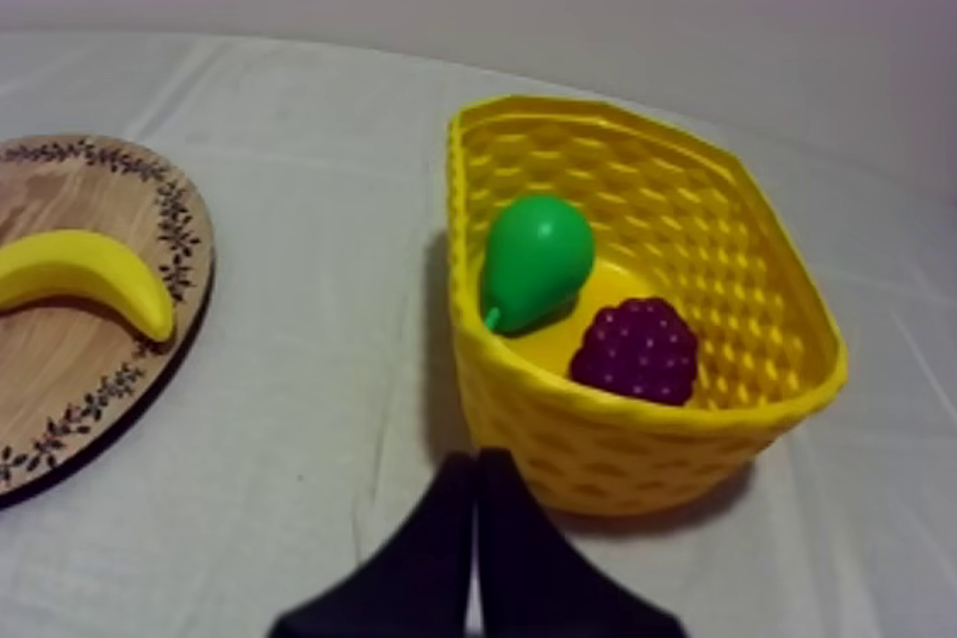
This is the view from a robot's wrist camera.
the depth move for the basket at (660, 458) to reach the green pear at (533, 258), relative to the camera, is farther
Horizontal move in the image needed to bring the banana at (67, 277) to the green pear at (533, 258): right.
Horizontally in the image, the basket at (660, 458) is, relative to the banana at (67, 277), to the right.
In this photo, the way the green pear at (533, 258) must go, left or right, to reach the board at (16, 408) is left.
